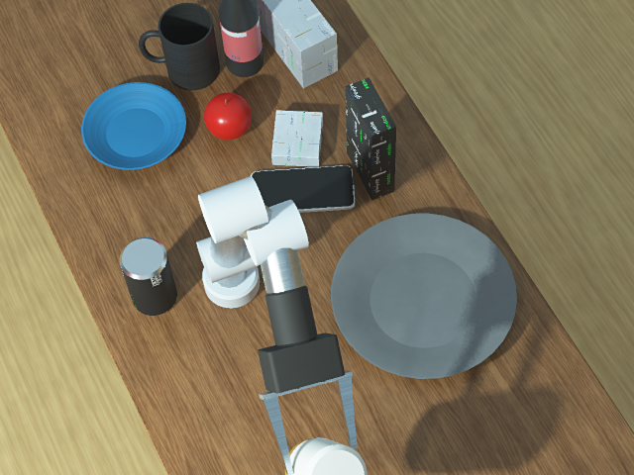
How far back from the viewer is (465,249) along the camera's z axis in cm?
202.1

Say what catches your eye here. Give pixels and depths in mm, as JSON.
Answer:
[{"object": "can", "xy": [149, 276], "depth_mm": 1894}, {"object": "box", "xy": [297, 139], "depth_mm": 2106}]

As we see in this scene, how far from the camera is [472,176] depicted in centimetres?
292.2

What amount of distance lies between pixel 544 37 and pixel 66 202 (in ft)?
4.56

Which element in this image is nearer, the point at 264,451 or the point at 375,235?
the point at 264,451

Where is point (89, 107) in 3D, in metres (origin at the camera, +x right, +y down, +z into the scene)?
(-0.352, -0.202, 2.150)

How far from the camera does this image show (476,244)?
6.618ft

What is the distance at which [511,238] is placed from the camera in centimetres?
284.6

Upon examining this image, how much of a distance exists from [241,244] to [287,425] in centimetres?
29.0

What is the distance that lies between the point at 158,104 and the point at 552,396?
0.76m

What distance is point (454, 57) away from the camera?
3.07 metres

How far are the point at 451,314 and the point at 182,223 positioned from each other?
0.42 m

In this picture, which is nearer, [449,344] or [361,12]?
[449,344]

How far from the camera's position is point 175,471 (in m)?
1.88

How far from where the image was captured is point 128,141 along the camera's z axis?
2.14m

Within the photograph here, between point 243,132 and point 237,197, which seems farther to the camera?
point 243,132

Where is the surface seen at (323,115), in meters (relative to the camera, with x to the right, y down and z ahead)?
(0.010, -0.190, 2.158)

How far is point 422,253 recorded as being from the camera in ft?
6.66
